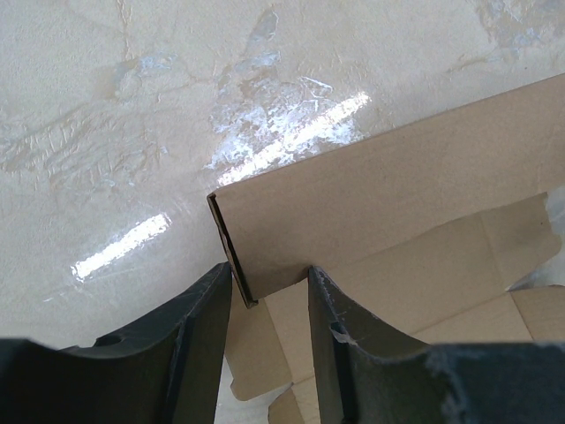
Input: How far to the side of the end effector does the paper box at (x=397, y=177) lie? Use a full sentence.
Output: The lateral shift required before the jaws line up with the paper box at (x=397, y=177) is 5.5 centimeters to the right.
Input: Along the approach axis only, how far from the fingertips to the paper box at (x=397, y=177)? Use a full sentence.
Output: Depth-wise, along the approach, the paper box at (x=397, y=177) lies in front of the fingers by 2.8 centimeters.
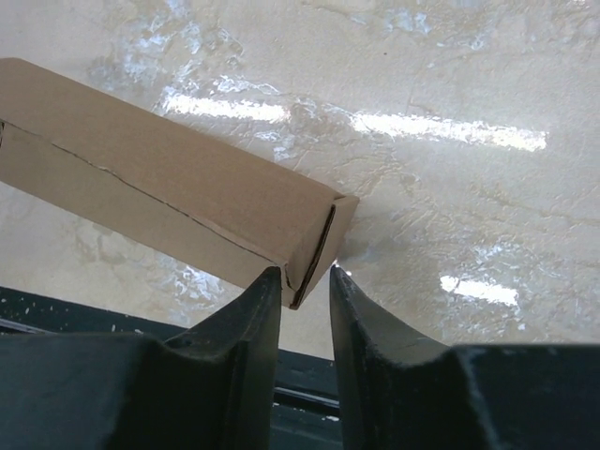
Input: How far to the side of the end effector does the paper box at (x=169, y=178) lie? Use a full sentence.
Output: The lateral shift required before the jaws line up with the paper box at (x=169, y=178) is 6.0 centimeters to the left.
Input: Along the approach axis only, how far from the fingertips to the paper box at (x=169, y=178)? Use a full sentence.
Output: Depth-wise, along the approach, the paper box at (x=169, y=178) lies in front of the fingers by 4.0 centimeters.
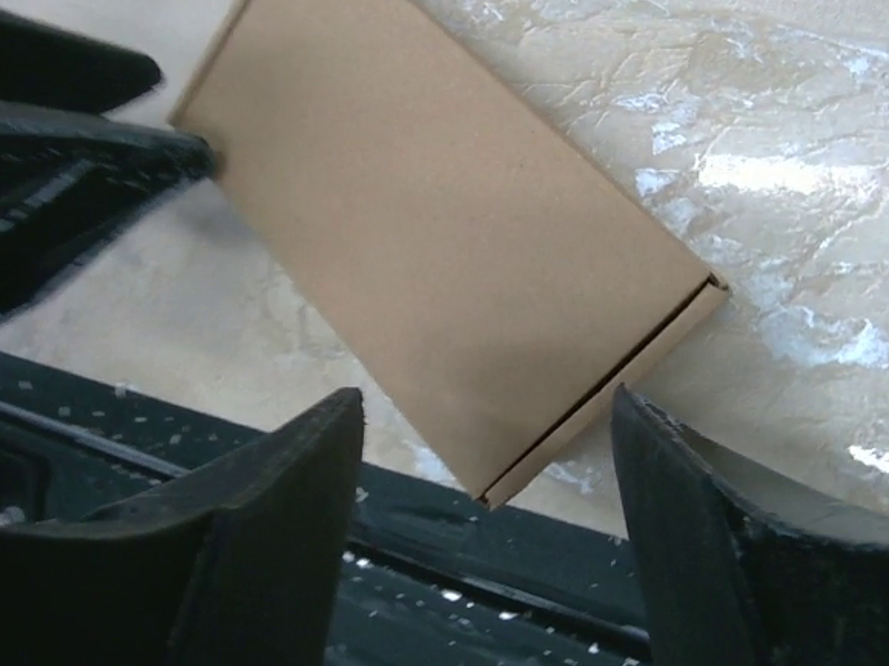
Input: How far to the side of the end effector does the paper box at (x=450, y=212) lie? Use a full sentence.
Output: The lateral shift required before the jaws line up with the paper box is 1.1 centimeters to the left.
Input: Along the approach axis only, how far from the fingertips to the paper box? Use a full sentence.
Output: Depth-wise, along the approach, the paper box lies in front of the fingers by 5.7 centimeters.
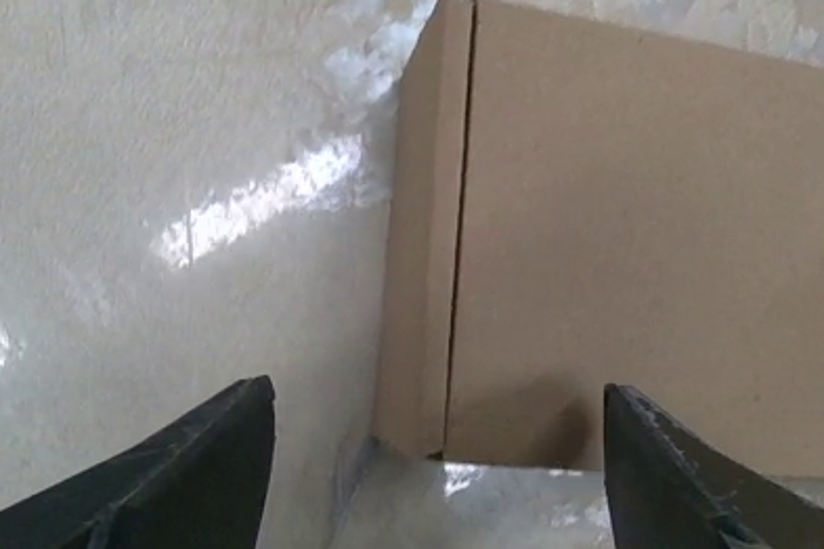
Input: How far to the side of the end effector does the paper box at (x=762, y=283) lie? Use a full sentence.
Output: The lateral shift required before the jaws line up with the paper box at (x=762, y=283) is 6.7 centimeters to the right.
Input: Along the approach axis only, how far from the fingertips to the paper box at (x=762, y=283)? Use a full sentence.
Output: Depth-wise, along the approach, the paper box at (x=762, y=283) lies in front of the fingers by 3.0 centimeters.
